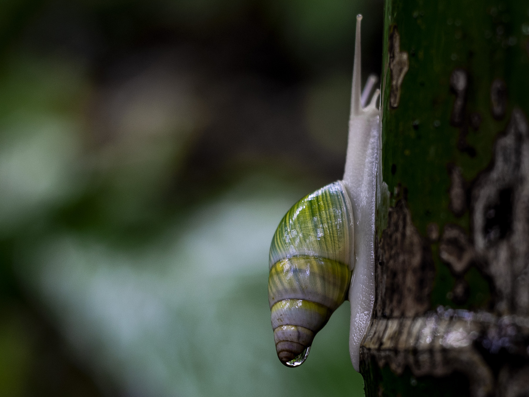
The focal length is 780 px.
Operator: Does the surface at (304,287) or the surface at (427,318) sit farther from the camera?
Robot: the surface at (304,287)
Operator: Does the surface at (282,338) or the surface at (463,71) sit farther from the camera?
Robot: the surface at (282,338)
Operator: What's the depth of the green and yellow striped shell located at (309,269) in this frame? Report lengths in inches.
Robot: roughly 6.4 inches
